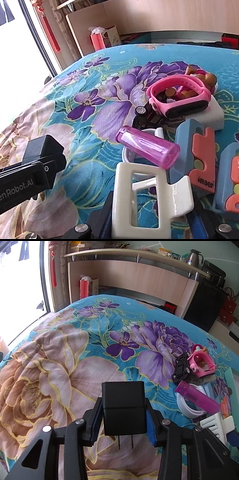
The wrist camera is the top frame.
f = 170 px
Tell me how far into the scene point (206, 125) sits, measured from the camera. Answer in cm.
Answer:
Approximately 16.2 centimetres.
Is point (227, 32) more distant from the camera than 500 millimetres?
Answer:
yes
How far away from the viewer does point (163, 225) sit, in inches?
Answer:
I'd say 3.1 inches.
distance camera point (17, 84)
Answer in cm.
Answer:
Somewhere near 153.4 centimetres.
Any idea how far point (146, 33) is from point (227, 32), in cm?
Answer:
approx 78.1 centimetres
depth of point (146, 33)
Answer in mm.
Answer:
Close to 1567 millimetres.
